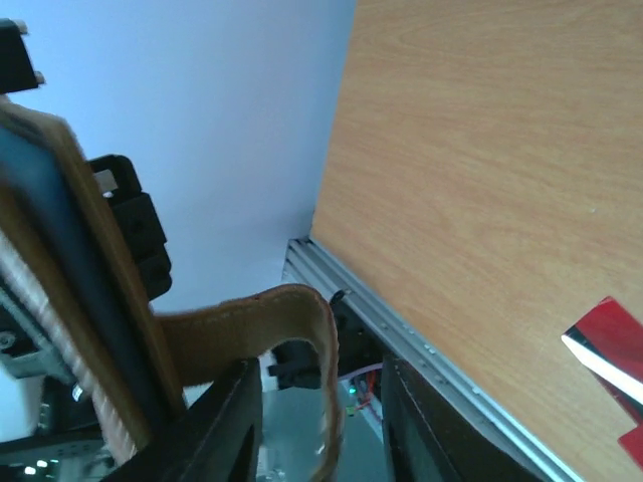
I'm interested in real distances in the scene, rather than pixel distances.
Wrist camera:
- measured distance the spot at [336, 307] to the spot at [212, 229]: 280 mm
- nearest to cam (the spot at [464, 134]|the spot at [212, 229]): the spot at [464, 134]
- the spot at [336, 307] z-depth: 626 mm
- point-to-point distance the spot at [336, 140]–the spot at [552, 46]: 372 mm
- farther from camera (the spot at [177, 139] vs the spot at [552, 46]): the spot at [177, 139]
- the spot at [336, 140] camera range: 668 mm
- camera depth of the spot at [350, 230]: 624 mm
